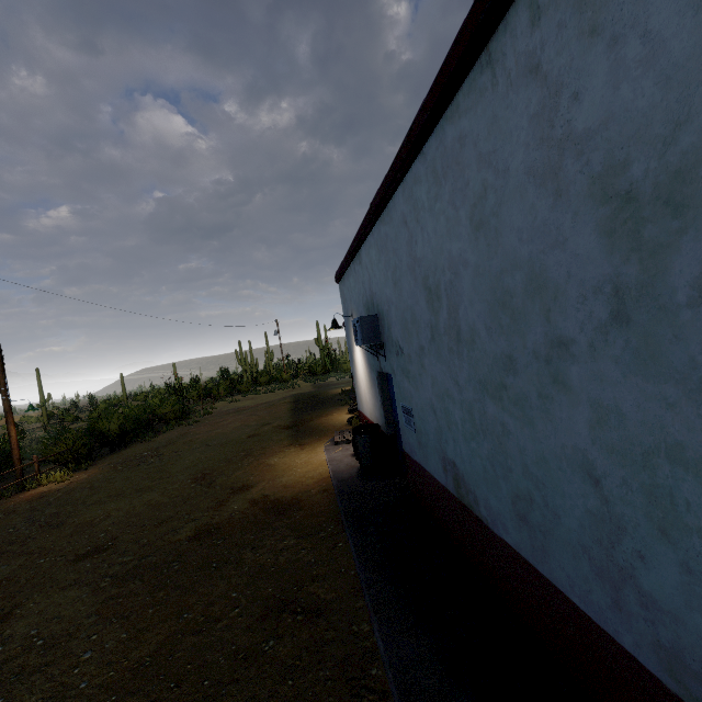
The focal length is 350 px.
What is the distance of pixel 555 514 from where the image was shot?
2.56 metres

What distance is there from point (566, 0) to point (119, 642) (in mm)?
6575

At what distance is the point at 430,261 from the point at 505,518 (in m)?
2.73

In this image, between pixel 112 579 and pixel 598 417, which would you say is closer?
pixel 598 417

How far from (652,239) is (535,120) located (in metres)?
1.09

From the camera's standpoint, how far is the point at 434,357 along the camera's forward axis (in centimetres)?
432

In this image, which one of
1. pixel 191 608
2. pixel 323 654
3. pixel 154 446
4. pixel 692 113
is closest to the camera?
pixel 692 113

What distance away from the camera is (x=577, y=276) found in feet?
6.68

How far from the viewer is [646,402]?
5.72ft

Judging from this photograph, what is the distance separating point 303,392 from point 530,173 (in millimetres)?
26116

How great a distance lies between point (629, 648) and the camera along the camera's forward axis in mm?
2094

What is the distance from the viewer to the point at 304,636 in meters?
3.59

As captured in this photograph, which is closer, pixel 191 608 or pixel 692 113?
pixel 692 113

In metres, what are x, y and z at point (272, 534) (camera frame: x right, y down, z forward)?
(-1.28, 3.01, 5.74)

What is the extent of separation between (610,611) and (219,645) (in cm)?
363

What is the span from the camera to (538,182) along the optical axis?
7.28ft

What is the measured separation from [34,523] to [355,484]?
7.62 m

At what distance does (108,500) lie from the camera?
8.73m

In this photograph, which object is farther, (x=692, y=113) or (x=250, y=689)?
(x=250, y=689)

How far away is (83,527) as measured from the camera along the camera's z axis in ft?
24.2

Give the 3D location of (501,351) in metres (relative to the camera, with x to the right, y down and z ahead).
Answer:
(1.25, 0.00, 2.90)

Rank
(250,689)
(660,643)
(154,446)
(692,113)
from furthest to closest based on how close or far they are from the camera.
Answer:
(154,446), (250,689), (660,643), (692,113)

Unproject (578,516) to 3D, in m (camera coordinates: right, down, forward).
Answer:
(1.51, 1.10, 2.33)
